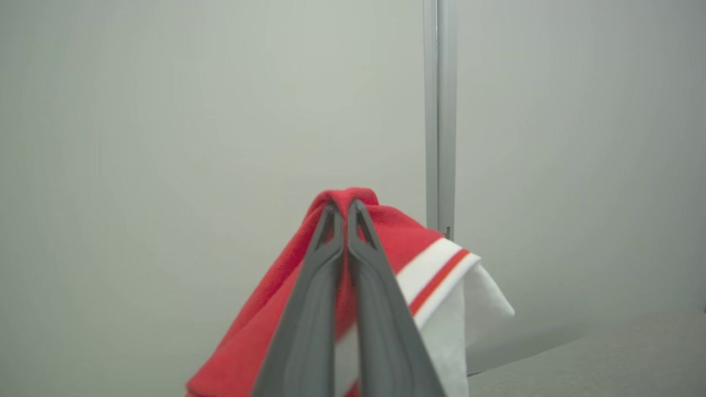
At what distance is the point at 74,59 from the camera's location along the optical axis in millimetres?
411

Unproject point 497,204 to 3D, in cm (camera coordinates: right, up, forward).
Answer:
(34.4, -3.4, 63.7)

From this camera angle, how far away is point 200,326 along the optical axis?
0.554 m

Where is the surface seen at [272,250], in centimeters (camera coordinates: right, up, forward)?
(-15.9, -12.0, 54.5)

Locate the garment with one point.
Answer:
[397,236]

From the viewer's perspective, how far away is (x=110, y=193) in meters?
0.468

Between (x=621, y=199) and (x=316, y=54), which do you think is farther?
(x=621, y=199)

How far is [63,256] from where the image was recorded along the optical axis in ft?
1.563

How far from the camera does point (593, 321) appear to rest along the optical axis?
0.742 metres

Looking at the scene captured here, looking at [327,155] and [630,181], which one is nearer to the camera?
[327,155]

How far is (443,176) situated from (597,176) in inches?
16.54

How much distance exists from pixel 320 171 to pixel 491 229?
43.2cm

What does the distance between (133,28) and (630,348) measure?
975 mm

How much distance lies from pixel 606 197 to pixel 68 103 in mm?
1171

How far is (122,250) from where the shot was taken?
0.493 meters

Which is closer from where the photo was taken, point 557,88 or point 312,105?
point 312,105

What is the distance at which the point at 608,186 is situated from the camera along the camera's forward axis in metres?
0.677

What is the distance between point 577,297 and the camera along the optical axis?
28.43 inches
